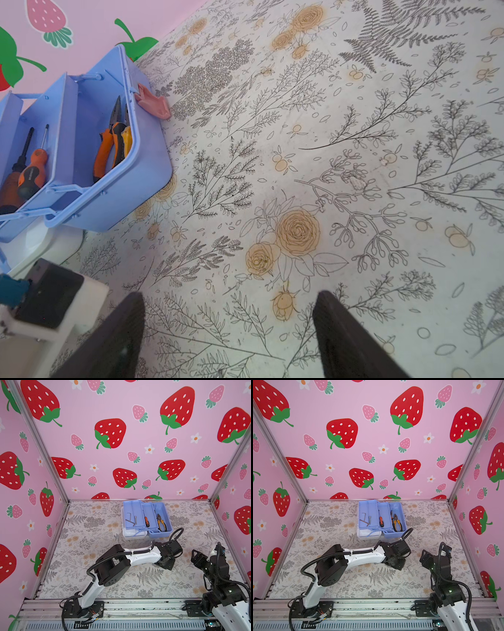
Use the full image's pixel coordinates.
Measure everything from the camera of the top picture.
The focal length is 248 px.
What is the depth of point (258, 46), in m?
0.355
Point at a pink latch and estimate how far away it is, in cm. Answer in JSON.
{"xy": [153, 104], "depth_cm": 38.2}
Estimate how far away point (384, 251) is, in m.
0.184
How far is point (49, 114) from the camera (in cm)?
42.8
